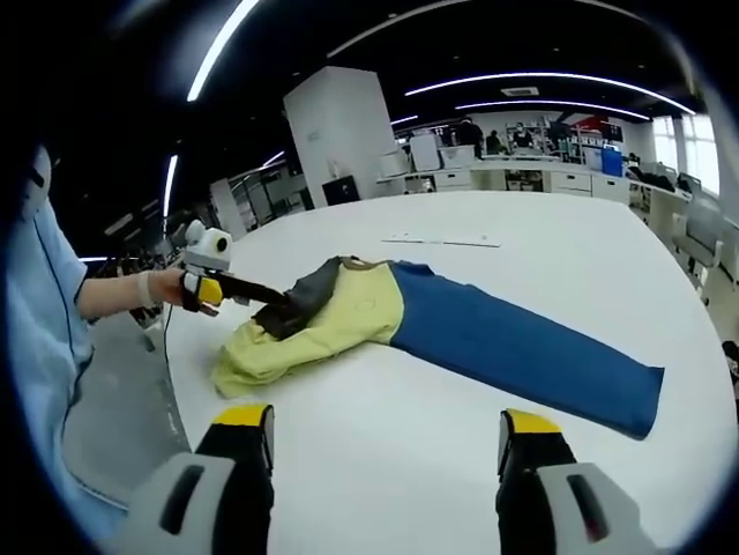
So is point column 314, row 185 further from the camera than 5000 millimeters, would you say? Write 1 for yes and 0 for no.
0

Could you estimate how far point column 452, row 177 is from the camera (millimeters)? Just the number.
2015

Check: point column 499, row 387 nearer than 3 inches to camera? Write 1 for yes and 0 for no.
0

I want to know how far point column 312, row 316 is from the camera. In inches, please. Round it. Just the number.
13

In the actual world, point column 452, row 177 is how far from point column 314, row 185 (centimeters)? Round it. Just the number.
186

